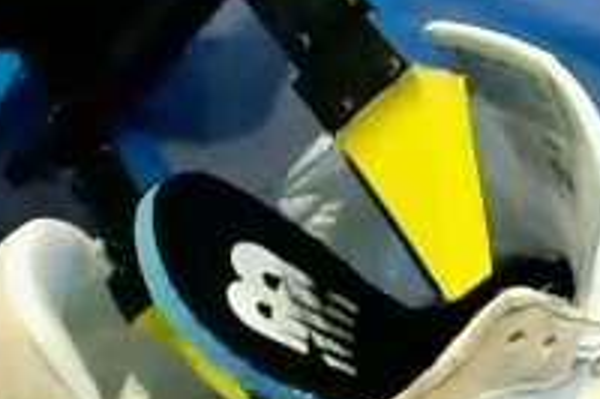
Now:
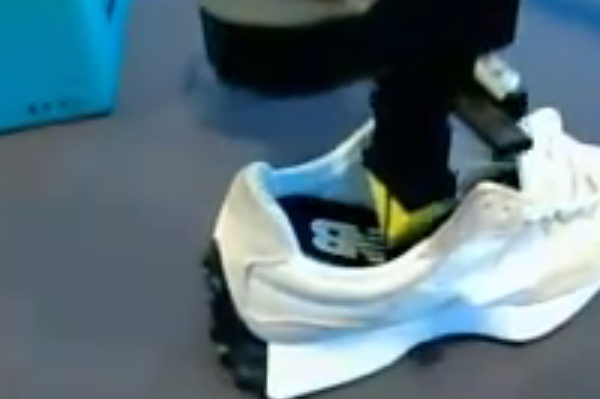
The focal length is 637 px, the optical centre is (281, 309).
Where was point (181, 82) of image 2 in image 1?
hidden
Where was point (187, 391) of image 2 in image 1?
out of view
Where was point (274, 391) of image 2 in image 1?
out of view
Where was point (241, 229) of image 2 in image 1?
out of view
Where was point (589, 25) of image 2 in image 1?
out of view
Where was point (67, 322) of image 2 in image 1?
out of view
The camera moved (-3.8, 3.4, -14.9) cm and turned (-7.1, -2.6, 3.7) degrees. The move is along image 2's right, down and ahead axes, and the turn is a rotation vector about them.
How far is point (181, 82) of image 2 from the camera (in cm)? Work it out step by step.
Match in image 1: hidden, so can't triangulate
Depth by eye ≈ 52.3 cm
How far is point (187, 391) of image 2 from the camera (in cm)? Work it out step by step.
Match in image 1: out of view, so can't triangulate
Depth by eye ≈ 35.1 cm
